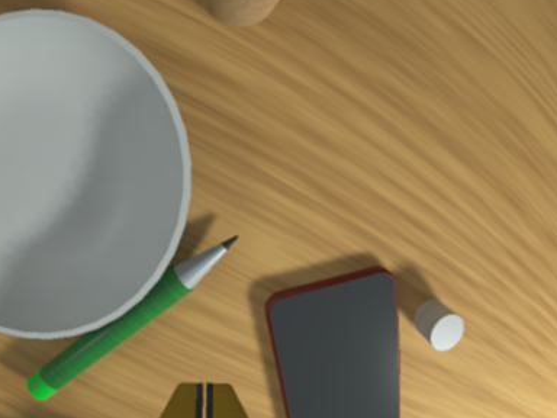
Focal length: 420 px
The distance between the lens and the bowl @ column 39, row 174 is 172 millimeters.
Of the phone @ column 340, row 372 and the marker @ column 124, row 325, the one in front from the camera's view is the marker.
When pixel column 514, row 209 and pixel column 174, row 109 are compared by camera distance, the farther is pixel column 514, row 209.
